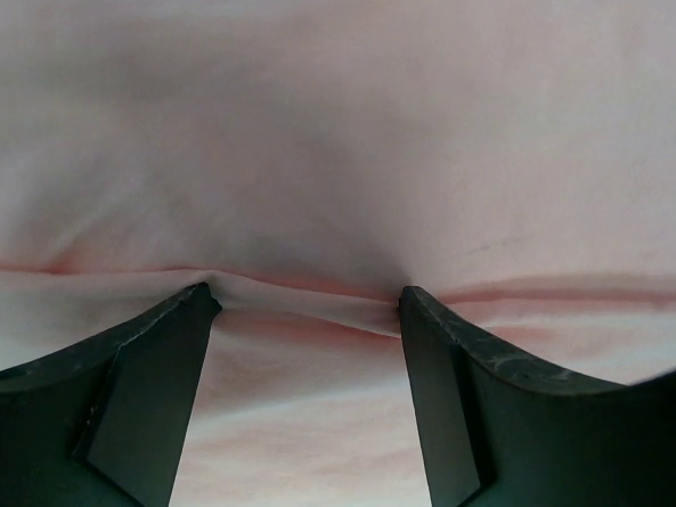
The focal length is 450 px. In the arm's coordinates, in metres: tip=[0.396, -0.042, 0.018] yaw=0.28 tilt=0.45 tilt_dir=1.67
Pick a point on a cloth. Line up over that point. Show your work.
Cloth: at (307, 142)
Going straight down, the gripper lands at: (303, 295)
Offset right in the picture ≈ 0.002 m
Offset up in the picture ≈ 0.049 m
Picture right, in the arm's axes = (cos(yaw), sin(yaw)) = (cos(0.28), sin(0.28)) = (0.961, 0.276)
Picture up, in the arm's axes = (-sin(yaw), cos(yaw)) = (-0.276, 0.961)
Move = offset right × picture right + offset up × picture up = 0.002 × (0.961, 0.276) + 0.049 × (-0.276, 0.961) = (-0.012, 0.048) m
New position = tip + move = (0.396, -0.042) + (-0.012, 0.048) = (0.384, 0.006) m
Length of the move = √((-0.012)² + 0.048²) = 0.049 m
Lined up already (within 0.02 m)? 0.049 ≥ 0.02, so no
